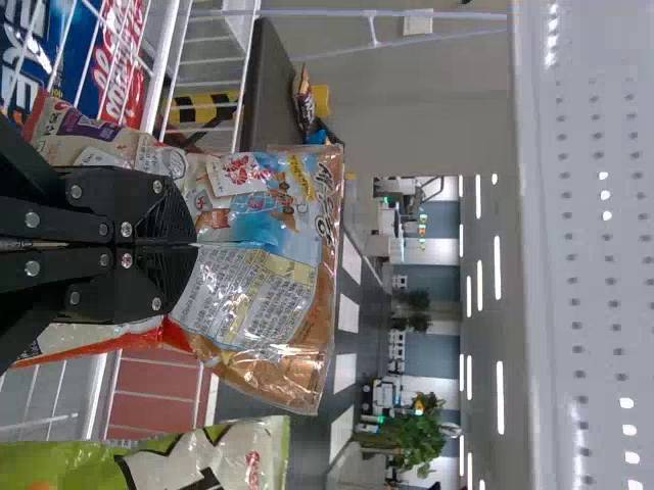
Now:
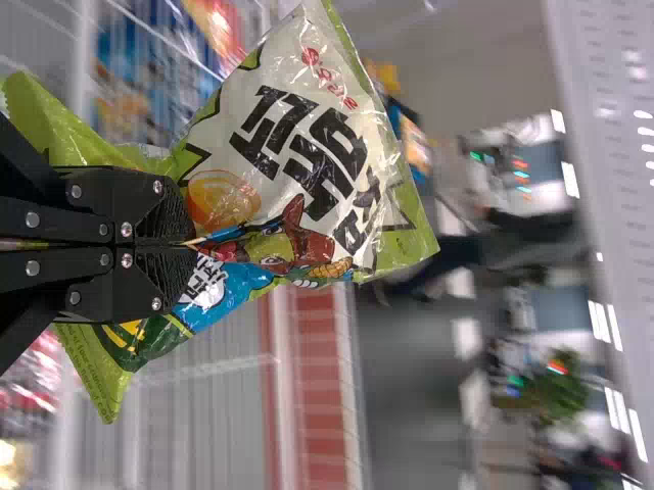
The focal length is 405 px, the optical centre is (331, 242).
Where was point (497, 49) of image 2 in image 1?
[427, 102]
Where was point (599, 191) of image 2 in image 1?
[545, 272]
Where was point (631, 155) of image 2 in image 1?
[584, 237]
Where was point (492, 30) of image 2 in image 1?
[426, 82]
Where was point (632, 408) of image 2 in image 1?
out of view
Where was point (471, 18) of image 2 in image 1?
[410, 66]
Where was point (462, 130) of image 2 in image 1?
[380, 170]
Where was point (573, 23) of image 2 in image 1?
[541, 71]
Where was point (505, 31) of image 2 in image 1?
[437, 87]
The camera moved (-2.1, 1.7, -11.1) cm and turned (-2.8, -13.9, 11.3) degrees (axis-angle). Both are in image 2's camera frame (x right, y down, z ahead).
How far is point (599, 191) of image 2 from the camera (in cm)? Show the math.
In image 1: (545, 272)
Lens distortion: small
Without the rotation = (545, 272) rotated by (2.8, 13.9, -11.3) degrees = (692, 195)
Shift in x = 692 - 599 = 93 px
Pixels from centre = 692 - 331 = 361 px
Depth = (focal length * move right - pixels from centre * move ahead) / shift = (405 * (-2.1) - 361 * (-11.1)) / 93 = (-850.5 - (-4007.1)) / 93 = 3156.6 / 93 = 33.9 cm
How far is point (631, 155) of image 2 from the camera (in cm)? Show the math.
In image 1: (584, 237)
Lens distortion: small
Without the rotation = (584, 237) rotated by (2.8, 13.9, -11.3) degrees = (740, 142)
Shift in x = 740 - 631 = 109 px
Pixels from centre = 740 - 331 = 409 px
Depth = (focal length * move right - pixels from centre * move ahead) / shift = (405 * (-2.1) - 409 * (-11.1)) / 109 = (-850.5 - (-4539.9)) / 109 = 3689.4 / 109 = 33.8 cm
